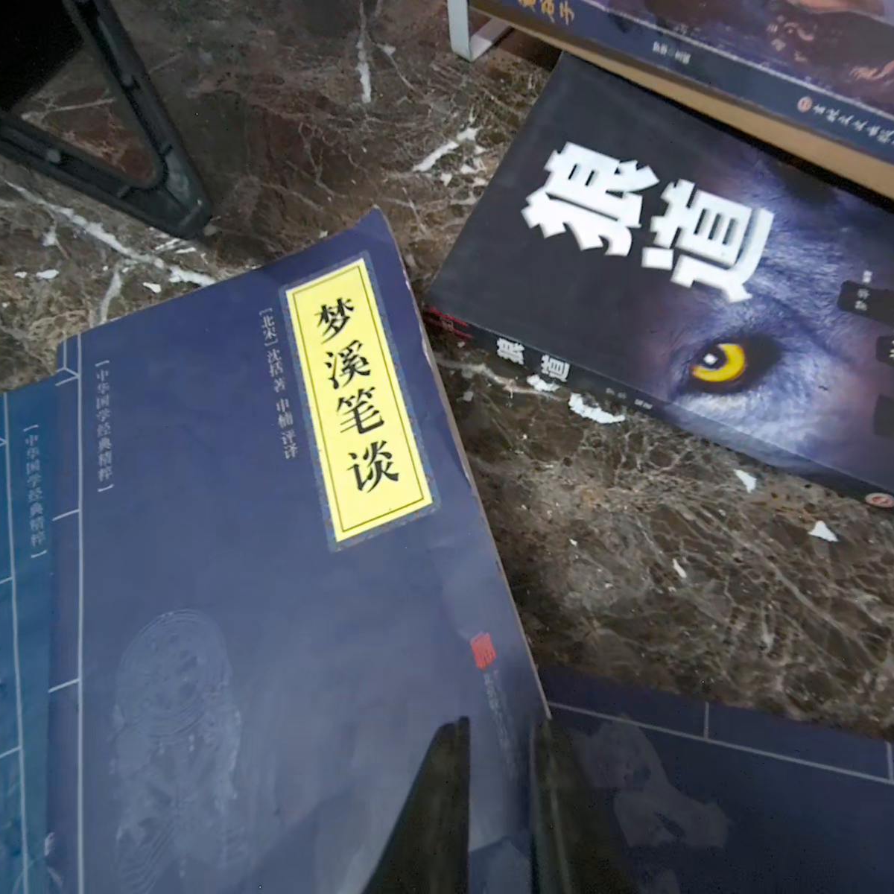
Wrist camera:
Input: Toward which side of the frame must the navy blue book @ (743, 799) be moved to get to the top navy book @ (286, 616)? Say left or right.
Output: Left.
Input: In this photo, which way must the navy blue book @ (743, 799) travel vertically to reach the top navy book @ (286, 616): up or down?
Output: Up.
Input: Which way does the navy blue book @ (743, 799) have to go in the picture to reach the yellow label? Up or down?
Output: Up.
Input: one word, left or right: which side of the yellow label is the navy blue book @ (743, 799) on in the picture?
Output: Right.
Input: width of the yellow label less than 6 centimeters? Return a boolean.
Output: True
